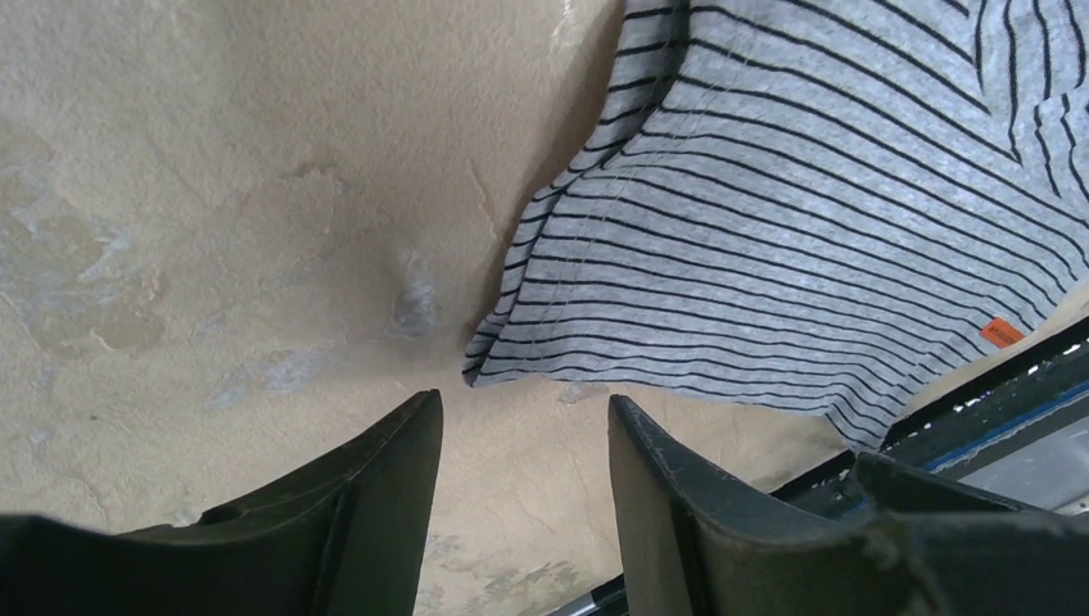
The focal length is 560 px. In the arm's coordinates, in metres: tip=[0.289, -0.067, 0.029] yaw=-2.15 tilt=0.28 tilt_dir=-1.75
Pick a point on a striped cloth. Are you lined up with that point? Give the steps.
Striped cloth: at (814, 204)
Going straight down, the gripper lands at: (509, 353)
Error right in the image ≈ 0.090 m
Error up in the image ≈ 0.035 m
Image right, in the arm's axes = (cos(yaw), sin(yaw)) = (cos(-2.15), sin(-2.15)) = (-0.547, -0.837)
Image up, in the arm's axes = (-sin(yaw), cos(yaw)) = (0.837, -0.547)
Move = error right × image right + error up × image up = 0.090 × (-0.547, -0.837) + 0.035 × (0.837, -0.547) = (-0.020, -0.094) m
New position = tip + move = (0.289, -0.067) + (-0.020, -0.094) = (0.269, -0.161) m
Length of the move = √((-0.020)² + (-0.094)²) = 0.096 m
Lined up (within 0.02 m)? 0.096 ≥ 0.02, so no
